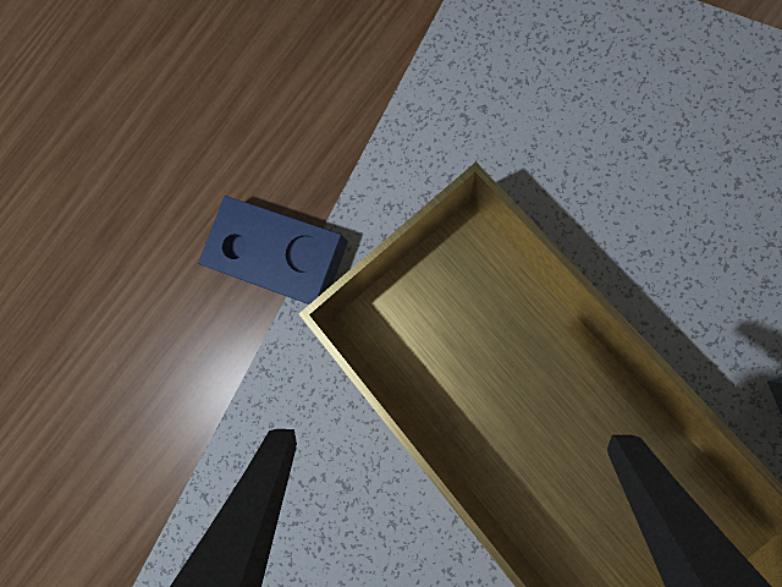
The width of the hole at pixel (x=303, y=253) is 0.024 m.
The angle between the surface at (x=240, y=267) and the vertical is 90°.
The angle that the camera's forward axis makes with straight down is 9°.
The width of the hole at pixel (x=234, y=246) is 0.017 m.
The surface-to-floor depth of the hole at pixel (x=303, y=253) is 0.004 m.
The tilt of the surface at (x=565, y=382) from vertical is 90°.
